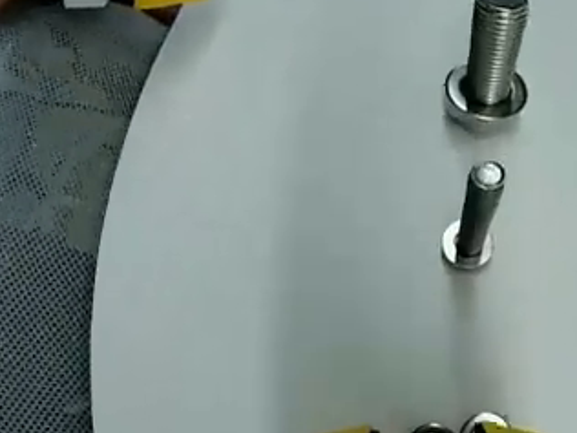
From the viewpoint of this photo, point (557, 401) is 4 in away.
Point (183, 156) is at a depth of 8 in.
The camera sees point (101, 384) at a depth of 7 in.
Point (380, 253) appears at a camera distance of 6 in.
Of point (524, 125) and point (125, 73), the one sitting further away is point (125, 73).
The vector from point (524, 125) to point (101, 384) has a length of 10 in.
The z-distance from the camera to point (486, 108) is 6 in.
